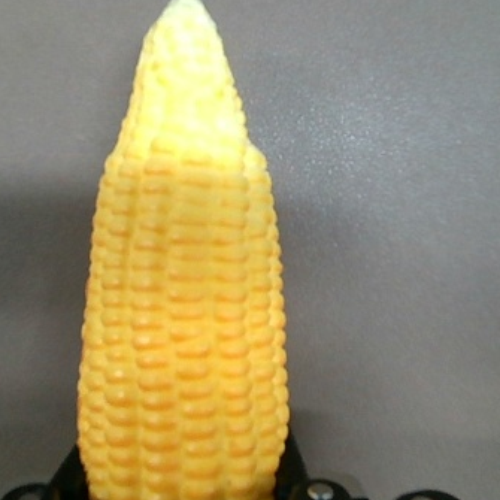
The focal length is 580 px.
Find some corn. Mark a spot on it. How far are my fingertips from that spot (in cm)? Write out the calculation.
Where the fingertips would meet: at (191, 442), depth ≈ 16.4 cm
Corn: at (184, 379), depth ≈ 12.0 cm
Ahead = object depth - fingertip depth = 12.0 - 16.4 = -4.4 cm
Right of the fingertips ≈ 0.2 cm
Down from the fingertips ≈ -2.9 cm
Straight-line distance = sqrt(ahead^2 + right^2 + down^2) = sqrt((-4.4)^2 + 0.2^2 + (-2.9)^2) = 5.3 cm
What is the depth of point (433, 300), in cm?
15.6
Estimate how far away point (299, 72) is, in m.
0.15
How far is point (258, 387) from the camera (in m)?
0.12
